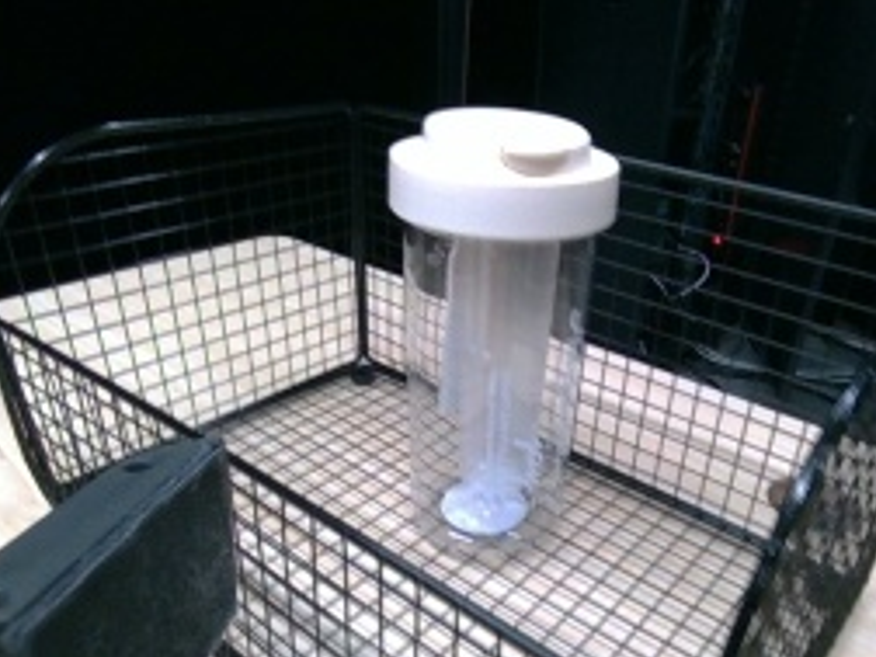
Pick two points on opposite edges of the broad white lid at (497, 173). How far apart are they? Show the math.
True size: about 8.0 cm
Edges: (391, 173), (617, 173)
Size in the image = 617 - 391 = 226 px
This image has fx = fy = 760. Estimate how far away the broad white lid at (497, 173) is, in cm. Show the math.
Distance from the camera = focal length * true size / size in the image = 760 * 8.0 / 226 = 26.9 cm
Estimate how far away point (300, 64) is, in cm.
127.5
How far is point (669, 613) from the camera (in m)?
0.32
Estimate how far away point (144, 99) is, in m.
1.09
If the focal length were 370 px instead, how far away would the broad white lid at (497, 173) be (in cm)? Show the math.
Distance from the camera = focal length * true size / size in the image = 370 * 8.0 / 226 = 13.1 cm
